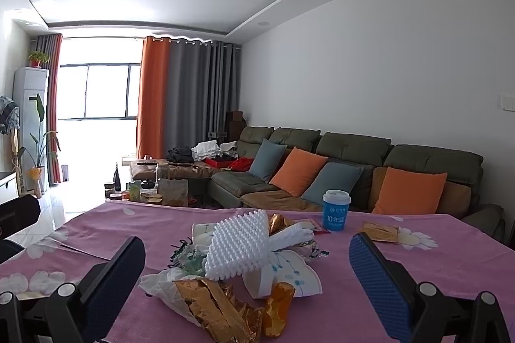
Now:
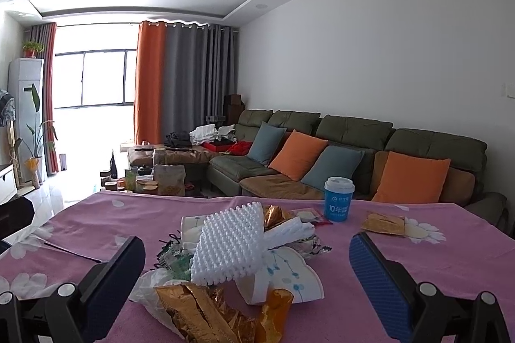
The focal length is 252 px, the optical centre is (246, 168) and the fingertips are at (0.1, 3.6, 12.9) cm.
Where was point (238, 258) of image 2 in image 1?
[248, 255]
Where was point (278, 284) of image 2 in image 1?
[282, 279]
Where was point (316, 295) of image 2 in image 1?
[315, 291]
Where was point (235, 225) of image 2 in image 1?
[243, 228]
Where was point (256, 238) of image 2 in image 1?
[262, 239]
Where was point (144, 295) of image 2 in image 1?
[162, 289]
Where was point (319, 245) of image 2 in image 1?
[317, 249]
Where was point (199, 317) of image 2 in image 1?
[213, 306]
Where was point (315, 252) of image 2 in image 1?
[313, 256]
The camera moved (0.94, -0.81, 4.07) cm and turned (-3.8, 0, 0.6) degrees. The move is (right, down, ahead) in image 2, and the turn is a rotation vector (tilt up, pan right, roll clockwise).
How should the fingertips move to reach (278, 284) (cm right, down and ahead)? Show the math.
Same point in image 1: (282, 279)
Lens distortion: small
Without the rotation = (282, 279) rotated by (3.8, 0, -0.6) degrees = (282, 259)
Parallax in y = 259 - 284 = -25 px
Pixels from centre = 259 - 168 = 91 px
Depth = (focal length * move down - pixels from centre * move ahead) / parallax = (252 * (-0.81) - 91 * 4.07) / (-25) = (-204.12 - 370.37) / (-25) = -574.49 / (-25) = 23.0 cm
Right of the camera ~ 3.2 cm
Down from the camera ~ 11.5 cm
Offset = (right, down, depth) - fingertips = (3.2, 11.5, 23.0) - (0.1, 3.6, 12.9) = (3.1, 7.9, 10.1) cm
Would the fingertips close on that exact spot? no
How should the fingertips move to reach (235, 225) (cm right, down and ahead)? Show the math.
Same point in image 1: (243, 228)
Lens distortion: small
Without the rotation = (243, 228) rotated by (3.8, 0, -0.6) degrees = (244, 211)
Parallax in y = 211 - 225 = -14 px
Pixels from centre = 211 - 168 = 43 px
Depth = (focal length * move down - pixels from centre * move ahead) / parallax = (252 * (-0.81) - 43 * 4.07) / (-14) = (-204.12 - 175.01) / (-14) = -379.13 / (-14) = 27.1 cm
Right of the camera = (x - centre x) * depth / focal length = (235 - 246) * 27.1 / 252 = -1.2 cm
Down from the camera = (y - centre y) * depth / focal length = (225 - 168) * 27.1 / 252 = 6.1 cm
Offset = (right, down, depth) - fingertips = (-1.2, 6.1, 27.1) - (0.1, 3.6, 12.9) = (-1.3, 2.5, 14.2) cm
Would the fingertips close on that exact spot? no
